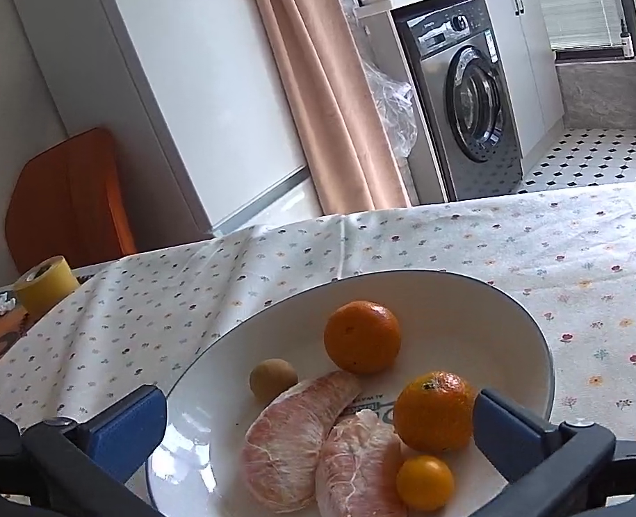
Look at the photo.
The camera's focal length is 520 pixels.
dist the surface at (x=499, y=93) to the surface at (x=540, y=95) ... 46.4 centimetres.
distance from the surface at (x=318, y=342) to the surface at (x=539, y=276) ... 15.4 centimetres.
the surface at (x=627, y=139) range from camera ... 211.9 centimetres.
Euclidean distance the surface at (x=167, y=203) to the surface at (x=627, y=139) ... 211.7 centimetres.
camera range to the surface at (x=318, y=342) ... 31.8 centimetres.
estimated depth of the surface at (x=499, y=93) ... 189.7 centimetres.
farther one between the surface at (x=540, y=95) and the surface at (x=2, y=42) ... The surface at (x=540, y=95).
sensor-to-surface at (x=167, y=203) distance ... 113.4 centimetres.
